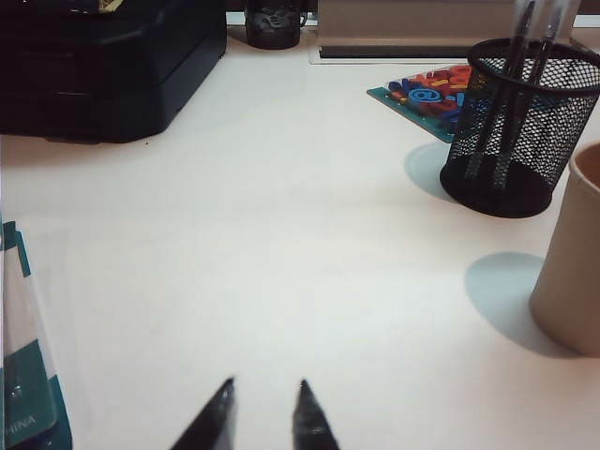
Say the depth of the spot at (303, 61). Around 0.541 m.
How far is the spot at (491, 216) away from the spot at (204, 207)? Around 0.209 m.
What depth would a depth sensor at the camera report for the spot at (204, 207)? Around 0.313 m.
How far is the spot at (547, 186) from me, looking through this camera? Around 0.297 m.
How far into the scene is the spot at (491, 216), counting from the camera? Around 0.310 m.
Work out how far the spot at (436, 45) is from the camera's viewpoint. Around 0.600 m.
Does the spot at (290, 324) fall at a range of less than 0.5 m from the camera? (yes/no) Yes.
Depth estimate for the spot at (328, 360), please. Around 0.219 m.
